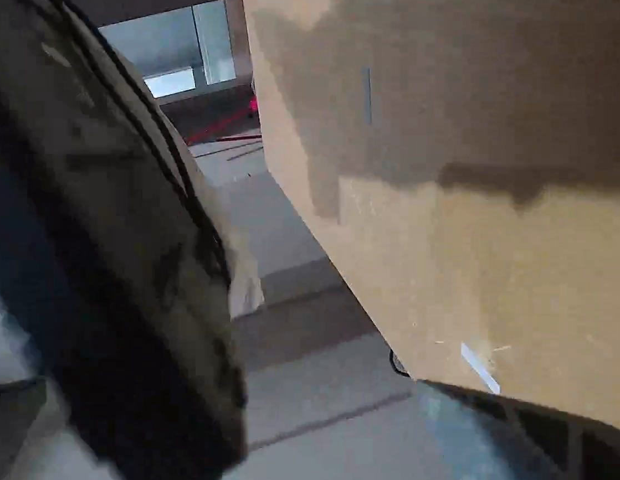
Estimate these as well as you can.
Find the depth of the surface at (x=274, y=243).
The surface at (x=274, y=243) appears at a camera distance of 2.51 m.
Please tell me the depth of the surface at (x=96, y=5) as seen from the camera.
The picture puts the surface at (x=96, y=5) at a depth of 3.71 m.
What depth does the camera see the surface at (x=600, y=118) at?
The depth of the surface at (x=600, y=118) is 0.22 m.
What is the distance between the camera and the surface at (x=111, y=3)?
The camera sees the surface at (x=111, y=3) at a depth of 3.74 m.
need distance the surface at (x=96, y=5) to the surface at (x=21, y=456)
The surface at (x=21, y=456) lies at a distance from the surface at (x=96, y=5) of about 3.19 m.
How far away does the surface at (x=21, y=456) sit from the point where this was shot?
From the look of it, the surface at (x=21, y=456) is 1.89 m from the camera.
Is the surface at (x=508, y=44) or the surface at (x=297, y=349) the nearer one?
Of the surface at (x=508, y=44) and the surface at (x=297, y=349), the camera is closer to the surface at (x=508, y=44).
